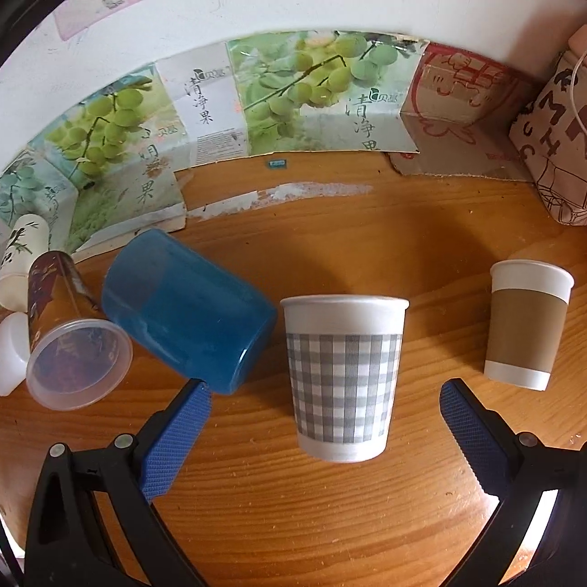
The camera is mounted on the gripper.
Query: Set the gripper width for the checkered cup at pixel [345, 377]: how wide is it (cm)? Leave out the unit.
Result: 6
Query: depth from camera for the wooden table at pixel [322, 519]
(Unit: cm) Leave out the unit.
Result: 16
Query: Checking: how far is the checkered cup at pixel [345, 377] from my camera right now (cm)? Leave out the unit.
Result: 13
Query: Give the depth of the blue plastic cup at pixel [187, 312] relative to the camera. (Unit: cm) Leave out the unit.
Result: 14
